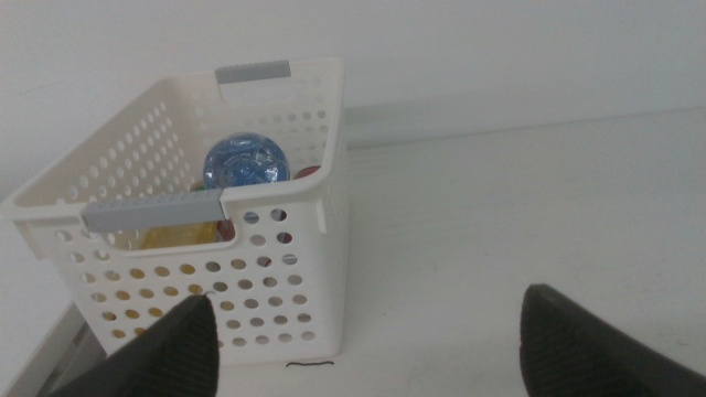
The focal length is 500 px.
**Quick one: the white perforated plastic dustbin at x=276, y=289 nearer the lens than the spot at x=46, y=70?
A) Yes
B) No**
A) Yes

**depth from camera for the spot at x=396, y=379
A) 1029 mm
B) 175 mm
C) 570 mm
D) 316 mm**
D) 316 mm

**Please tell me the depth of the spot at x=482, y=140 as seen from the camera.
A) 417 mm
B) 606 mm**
B) 606 mm

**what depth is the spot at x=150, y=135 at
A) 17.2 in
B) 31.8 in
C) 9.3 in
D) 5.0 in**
A) 17.2 in

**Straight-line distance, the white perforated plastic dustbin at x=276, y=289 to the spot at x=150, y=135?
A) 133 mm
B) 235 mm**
B) 235 mm

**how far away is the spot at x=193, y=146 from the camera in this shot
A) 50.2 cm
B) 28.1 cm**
A) 50.2 cm

